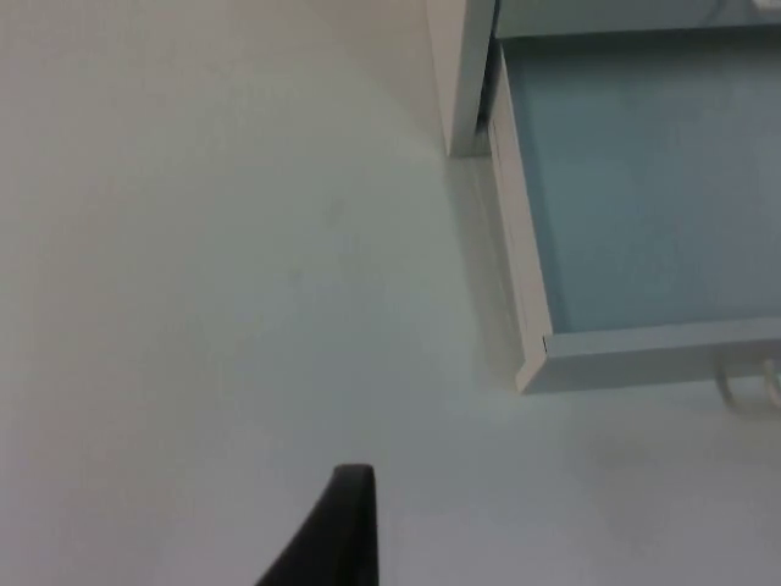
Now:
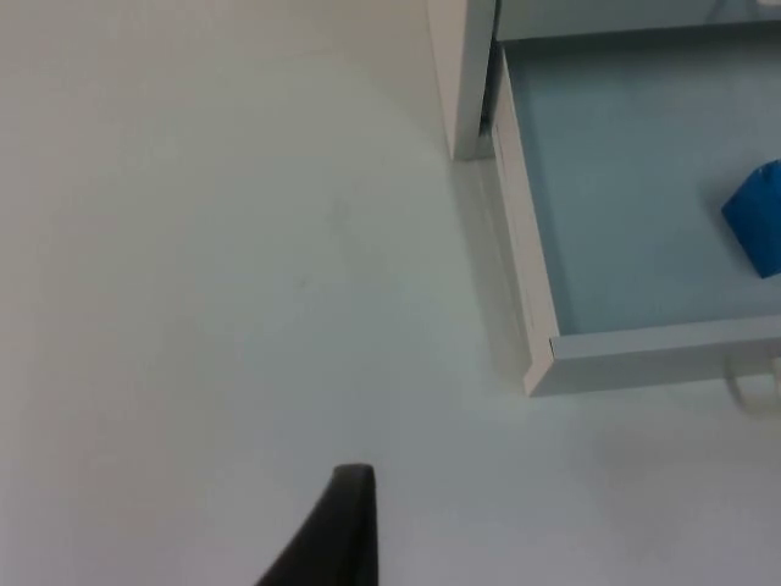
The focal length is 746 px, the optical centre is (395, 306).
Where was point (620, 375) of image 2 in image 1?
[612, 374]
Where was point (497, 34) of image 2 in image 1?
[496, 32]
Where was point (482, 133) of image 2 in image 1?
[479, 131]
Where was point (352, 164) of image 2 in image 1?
[348, 159]
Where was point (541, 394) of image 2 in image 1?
[533, 392]
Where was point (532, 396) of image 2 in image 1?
[524, 393]
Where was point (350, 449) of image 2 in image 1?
[342, 444]
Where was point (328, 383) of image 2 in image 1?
[321, 378]
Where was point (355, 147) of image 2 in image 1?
[352, 142]
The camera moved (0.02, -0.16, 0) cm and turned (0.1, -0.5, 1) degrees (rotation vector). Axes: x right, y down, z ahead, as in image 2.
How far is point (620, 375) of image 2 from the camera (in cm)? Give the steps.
Match in image 1: (612, 374)
Lens distortion: small
With the camera's turn undone = (612, 374) rotated by (-0.1, 0.5, -1) degrees = (620, 372)
Disparity in y = 372 - 375 = -3 px, too small to triangulate
Estimated depth ≈ 38.6 cm
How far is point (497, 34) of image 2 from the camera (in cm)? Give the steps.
Match in image 1: (496, 32)
Lens distortion: small
With the camera's turn undone = (496, 32) rotated by (-0.1, 0.5, -1) degrees = (498, 31)
Disparity in y = 31 - 34 = -3 px, too small to triangulate
Estimated depth ≈ 39.4 cm
